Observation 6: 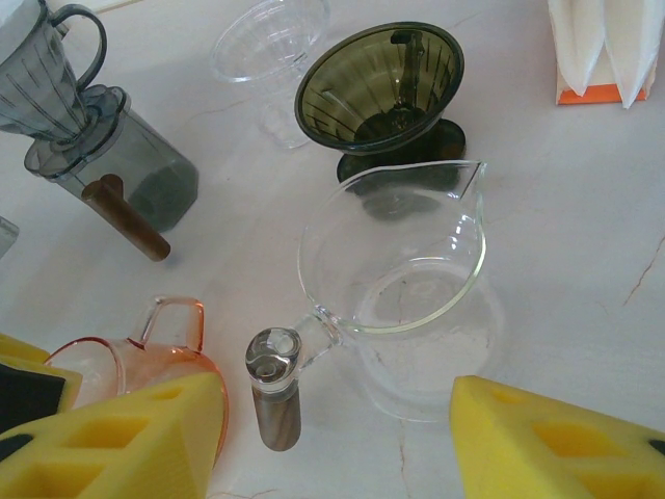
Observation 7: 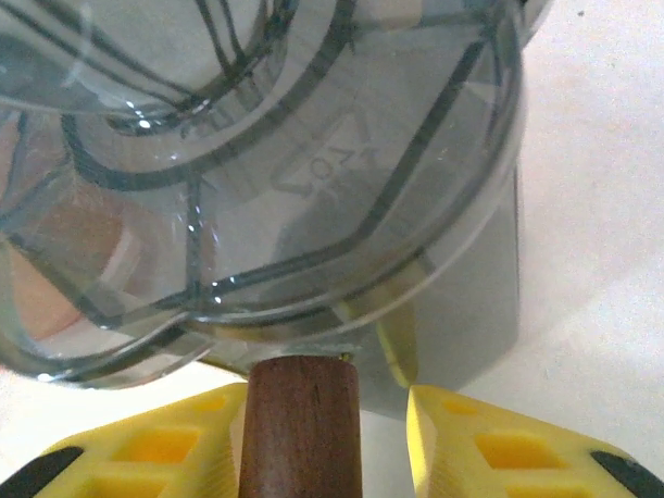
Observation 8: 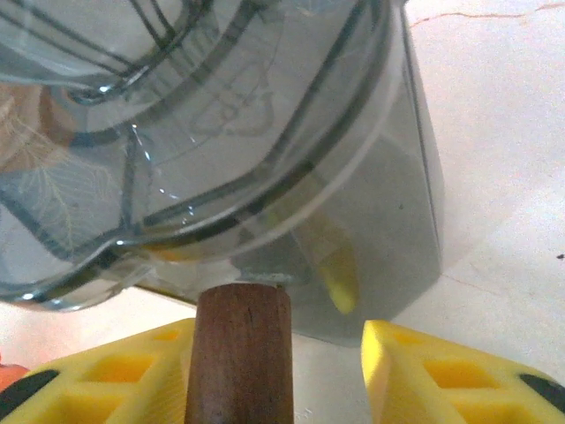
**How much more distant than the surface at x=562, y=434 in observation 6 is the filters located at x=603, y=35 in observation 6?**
The distance from the camera to the filters located at x=603, y=35 in observation 6 exceeds that to the surface at x=562, y=434 in observation 6 by 7.1 inches.

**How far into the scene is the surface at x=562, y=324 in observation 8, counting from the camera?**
The scene depth at the surface at x=562, y=324 in observation 8 is 3.8 inches.

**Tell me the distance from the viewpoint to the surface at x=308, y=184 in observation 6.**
Looking through the camera, the surface at x=308, y=184 in observation 6 is about 13.4 inches away.

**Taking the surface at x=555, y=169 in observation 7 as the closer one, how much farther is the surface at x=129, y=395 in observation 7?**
Subtracting the depth of the surface at x=555, y=169 in observation 7 from that of the surface at x=129, y=395 in observation 7 gives 1.0 inches.

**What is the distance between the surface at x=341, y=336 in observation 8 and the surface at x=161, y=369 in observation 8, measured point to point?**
The distance separating the surface at x=341, y=336 in observation 8 and the surface at x=161, y=369 in observation 8 is roughly 2.8 inches.

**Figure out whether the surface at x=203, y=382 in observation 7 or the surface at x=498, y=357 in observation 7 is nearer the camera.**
Depth-wise, of the surface at x=498, y=357 in observation 7 and the surface at x=203, y=382 in observation 7, the nearer is the surface at x=498, y=357 in observation 7.

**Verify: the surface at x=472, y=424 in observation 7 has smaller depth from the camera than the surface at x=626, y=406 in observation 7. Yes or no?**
Yes

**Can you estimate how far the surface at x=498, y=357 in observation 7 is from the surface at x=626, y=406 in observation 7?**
Taking depth into account, the surface at x=626, y=406 in observation 7 and the surface at x=498, y=357 in observation 7 are 1.2 inches apart.

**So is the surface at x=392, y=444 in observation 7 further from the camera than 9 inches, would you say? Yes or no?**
No

